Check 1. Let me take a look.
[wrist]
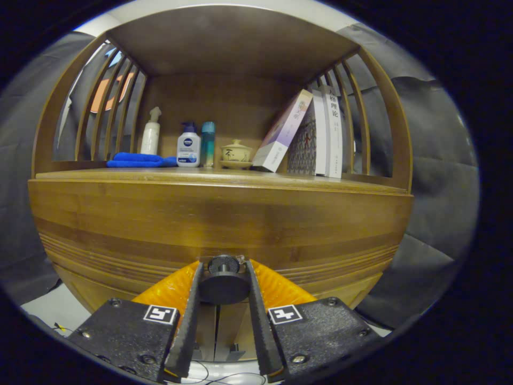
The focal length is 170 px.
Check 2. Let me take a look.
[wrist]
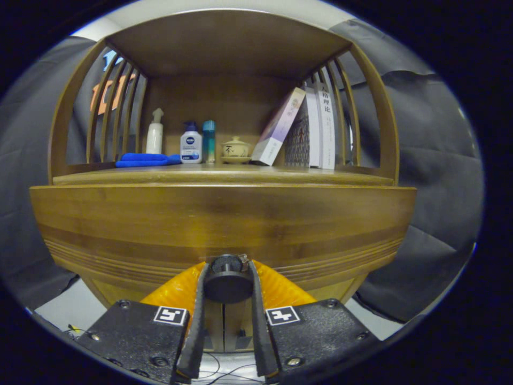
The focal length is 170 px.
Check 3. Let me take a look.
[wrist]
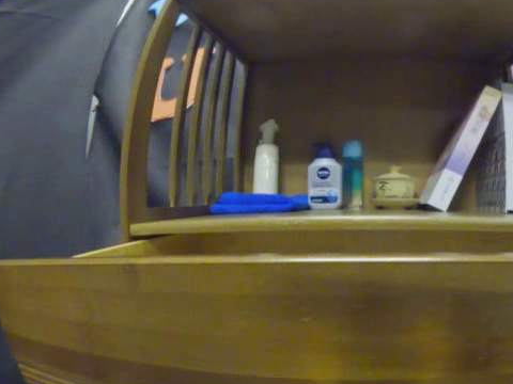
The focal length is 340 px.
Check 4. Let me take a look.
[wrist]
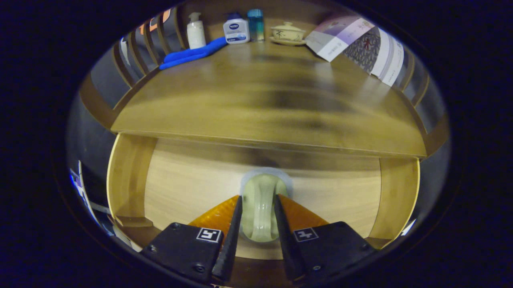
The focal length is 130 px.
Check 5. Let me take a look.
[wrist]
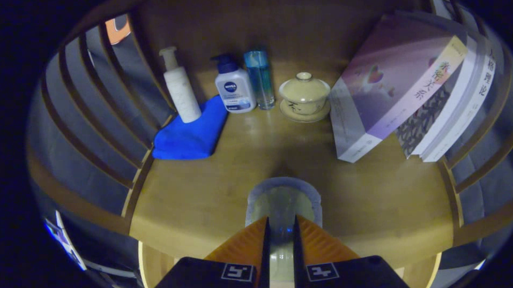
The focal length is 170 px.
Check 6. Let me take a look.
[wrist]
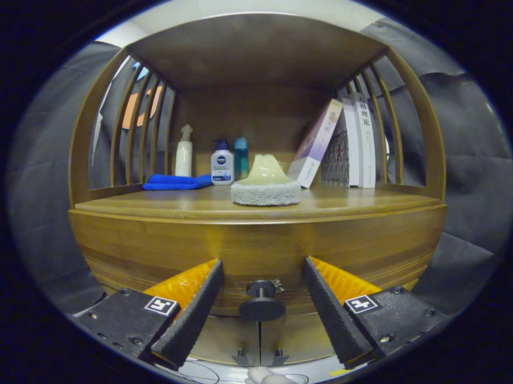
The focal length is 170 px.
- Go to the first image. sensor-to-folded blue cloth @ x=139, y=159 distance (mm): 320
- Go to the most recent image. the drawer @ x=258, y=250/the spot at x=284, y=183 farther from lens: spot at x=284, y=183
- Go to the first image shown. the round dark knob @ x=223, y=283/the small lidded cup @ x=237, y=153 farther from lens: small lidded cup
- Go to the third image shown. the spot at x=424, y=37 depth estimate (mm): 524
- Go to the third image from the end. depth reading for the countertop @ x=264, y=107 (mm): 103
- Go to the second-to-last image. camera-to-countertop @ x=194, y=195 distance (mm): 235
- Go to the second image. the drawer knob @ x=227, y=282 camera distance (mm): 105
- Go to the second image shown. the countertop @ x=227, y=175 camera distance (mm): 137
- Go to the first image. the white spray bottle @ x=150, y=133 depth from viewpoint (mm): 404
